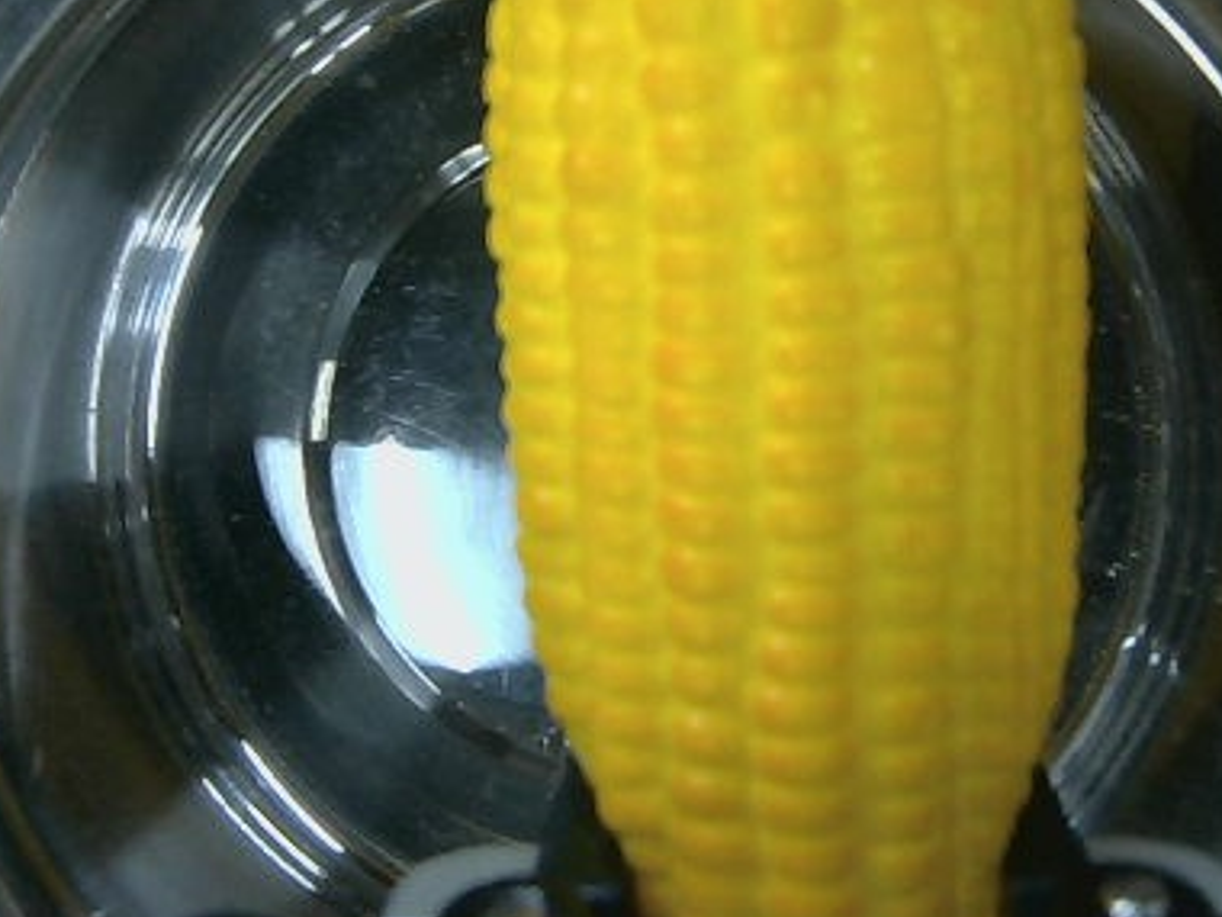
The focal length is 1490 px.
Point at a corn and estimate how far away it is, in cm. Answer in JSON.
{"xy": [789, 175], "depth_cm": 12.0}
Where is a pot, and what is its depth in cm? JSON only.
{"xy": [127, 590], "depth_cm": 25.8}
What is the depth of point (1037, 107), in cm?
12.6
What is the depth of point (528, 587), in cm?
13.6
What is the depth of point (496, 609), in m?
0.293
